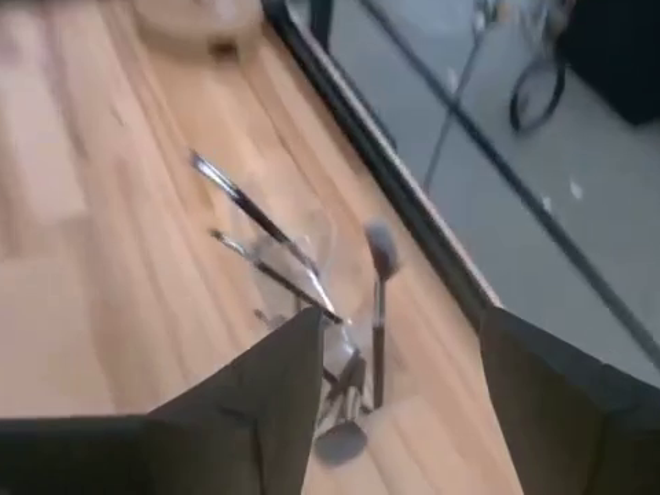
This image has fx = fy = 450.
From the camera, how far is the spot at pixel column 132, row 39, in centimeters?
~50.9 centimeters

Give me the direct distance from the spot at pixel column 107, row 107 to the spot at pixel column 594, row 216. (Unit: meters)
~1.693 meters

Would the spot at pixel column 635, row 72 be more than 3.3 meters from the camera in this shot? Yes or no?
No

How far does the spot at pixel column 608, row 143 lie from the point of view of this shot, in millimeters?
~1847 millimeters

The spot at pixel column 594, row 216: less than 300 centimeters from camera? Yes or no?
Yes

